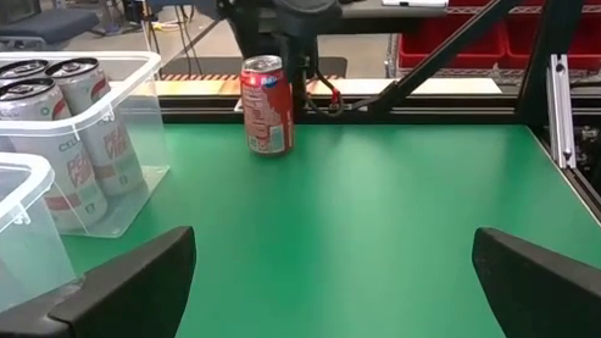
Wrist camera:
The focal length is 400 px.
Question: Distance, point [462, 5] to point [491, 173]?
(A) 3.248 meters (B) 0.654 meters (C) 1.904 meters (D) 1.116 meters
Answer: C

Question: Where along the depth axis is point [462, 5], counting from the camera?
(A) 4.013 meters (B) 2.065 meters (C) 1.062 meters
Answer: B

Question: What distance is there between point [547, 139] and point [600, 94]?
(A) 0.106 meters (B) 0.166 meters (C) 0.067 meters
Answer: B

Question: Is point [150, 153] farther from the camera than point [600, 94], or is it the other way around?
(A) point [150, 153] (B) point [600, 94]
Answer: B

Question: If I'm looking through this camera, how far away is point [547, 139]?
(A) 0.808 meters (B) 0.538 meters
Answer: B

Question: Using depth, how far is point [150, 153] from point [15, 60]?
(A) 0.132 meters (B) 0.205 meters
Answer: B

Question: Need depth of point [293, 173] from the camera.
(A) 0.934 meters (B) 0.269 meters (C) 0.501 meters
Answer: C

